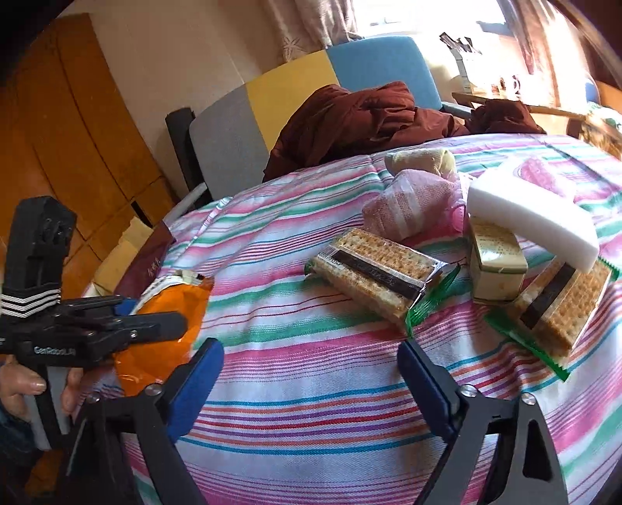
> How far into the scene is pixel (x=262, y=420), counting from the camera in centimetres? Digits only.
11.6
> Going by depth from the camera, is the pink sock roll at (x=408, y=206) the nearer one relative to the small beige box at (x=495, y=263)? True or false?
False
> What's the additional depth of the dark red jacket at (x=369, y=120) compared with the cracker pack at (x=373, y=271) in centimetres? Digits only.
17.6
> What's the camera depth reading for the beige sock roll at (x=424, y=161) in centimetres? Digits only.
19.4
